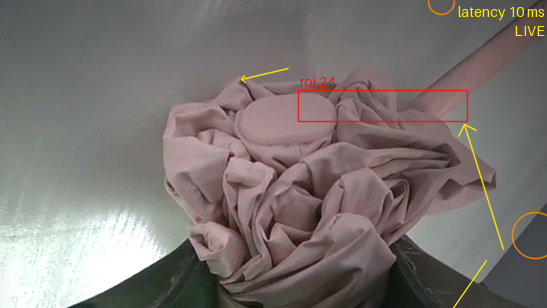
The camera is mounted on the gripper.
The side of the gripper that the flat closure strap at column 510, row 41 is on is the right.
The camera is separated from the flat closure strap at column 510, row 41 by 22.6 centimeters.
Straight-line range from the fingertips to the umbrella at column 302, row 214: 4.5 centimeters.
